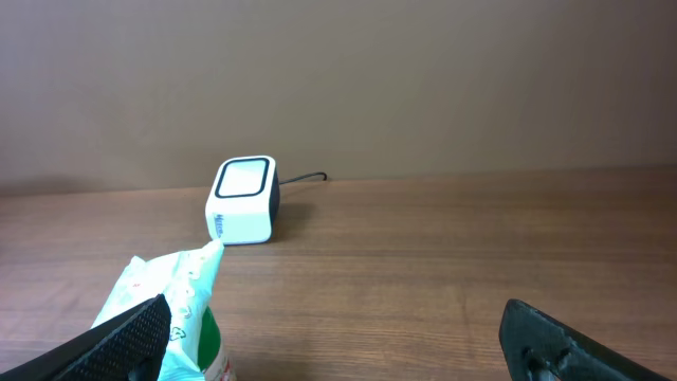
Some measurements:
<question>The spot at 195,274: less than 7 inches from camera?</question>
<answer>No.</answer>
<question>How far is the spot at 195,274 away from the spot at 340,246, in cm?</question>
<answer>My estimate is 22.9 centimetres.</answer>
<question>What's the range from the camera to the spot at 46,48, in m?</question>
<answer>It's roughly 0.604 metres from the lens.</answer>
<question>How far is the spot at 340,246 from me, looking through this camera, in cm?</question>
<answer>Maybe 44.9 centimetres.</answer>
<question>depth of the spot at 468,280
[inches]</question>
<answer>It's 14.3 inches away.</answer>
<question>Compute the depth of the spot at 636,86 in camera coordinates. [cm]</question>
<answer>It's about 50.8 centimetres away.</answer>
